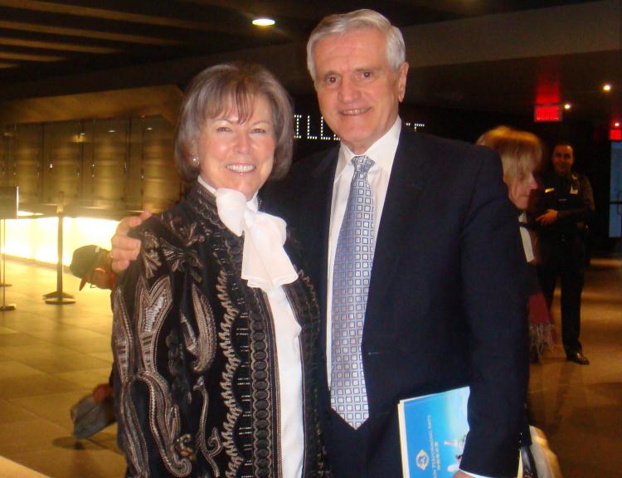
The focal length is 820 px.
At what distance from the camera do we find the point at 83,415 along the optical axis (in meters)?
4.72

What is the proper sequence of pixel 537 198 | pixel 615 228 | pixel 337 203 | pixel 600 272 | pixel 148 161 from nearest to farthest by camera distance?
1. pixel 337 203
2. pixel 537 198
3. pixel 148 161
4. pixel 600 272
5. pixel 615 228

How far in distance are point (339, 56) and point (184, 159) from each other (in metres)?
0.52

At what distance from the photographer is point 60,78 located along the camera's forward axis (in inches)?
524

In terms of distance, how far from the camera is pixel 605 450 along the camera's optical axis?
4816 mm

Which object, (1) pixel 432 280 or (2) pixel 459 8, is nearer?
(1) pixel 432 280

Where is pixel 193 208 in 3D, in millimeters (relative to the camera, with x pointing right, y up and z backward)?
(-273, 70, -1905)

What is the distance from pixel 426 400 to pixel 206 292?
54 cm

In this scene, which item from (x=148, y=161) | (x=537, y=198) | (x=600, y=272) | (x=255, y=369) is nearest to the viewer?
(x=255, y=369)

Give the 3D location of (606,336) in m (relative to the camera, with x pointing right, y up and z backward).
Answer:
(3.06, -1.01, -8.47)

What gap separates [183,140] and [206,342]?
20.1 inches

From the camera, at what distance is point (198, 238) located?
6.04 ft

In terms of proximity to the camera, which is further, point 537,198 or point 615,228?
point 615,228

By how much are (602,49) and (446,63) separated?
1621 mm

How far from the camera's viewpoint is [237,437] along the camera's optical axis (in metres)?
1.79

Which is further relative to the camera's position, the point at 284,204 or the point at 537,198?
the point at 537,198

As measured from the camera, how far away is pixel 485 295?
6.08 feet

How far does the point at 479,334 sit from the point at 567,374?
17.2 feet

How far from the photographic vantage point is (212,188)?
194 cm

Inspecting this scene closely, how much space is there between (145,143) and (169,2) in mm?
5151

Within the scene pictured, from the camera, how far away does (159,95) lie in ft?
35.9

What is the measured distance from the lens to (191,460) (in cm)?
172

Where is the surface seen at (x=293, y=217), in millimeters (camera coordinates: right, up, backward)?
(-49, 61, -2270)
